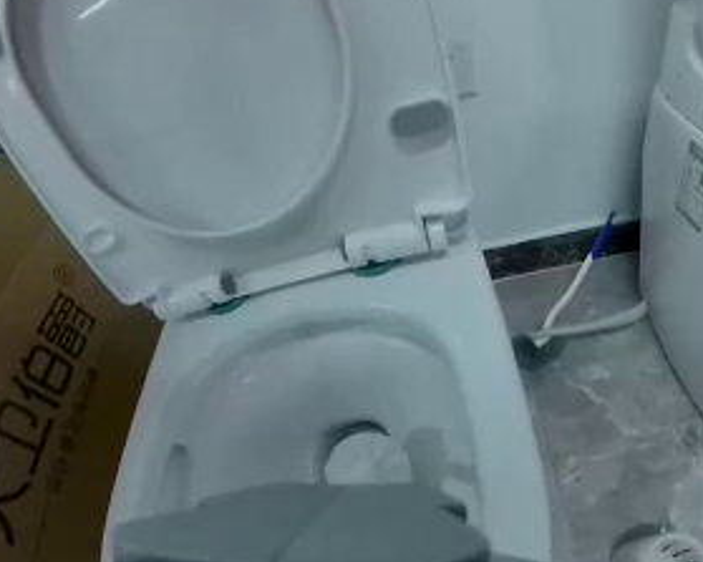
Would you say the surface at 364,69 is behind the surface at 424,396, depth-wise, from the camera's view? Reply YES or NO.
NO
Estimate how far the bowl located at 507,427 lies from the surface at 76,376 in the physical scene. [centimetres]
53 centimeters
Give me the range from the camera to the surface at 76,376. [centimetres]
44 centimeters
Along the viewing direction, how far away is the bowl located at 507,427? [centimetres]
22 centimeters
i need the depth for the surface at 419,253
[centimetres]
33 centimeters
